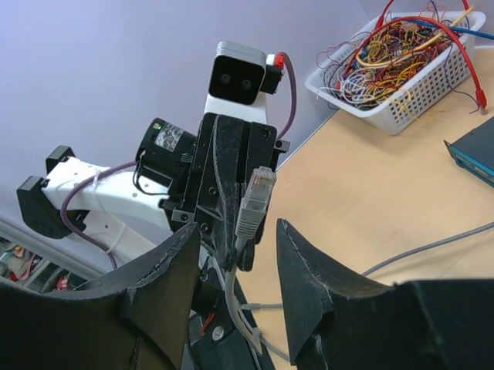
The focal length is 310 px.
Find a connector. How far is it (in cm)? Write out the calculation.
Pixel: (255, 202)
Endpoints: (241, 198), (267, 206)
Apparent span = sqrt((267 - 241)**2 + (206 - 198)**2) = 27 px
Physical span ~ 1.4 cm
Depth = focal length * physical span / apparent span = 310 * 1.4 / 27 = 16.1 cm
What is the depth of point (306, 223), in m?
0.632
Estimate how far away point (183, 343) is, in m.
0.101
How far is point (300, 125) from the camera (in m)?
0.864
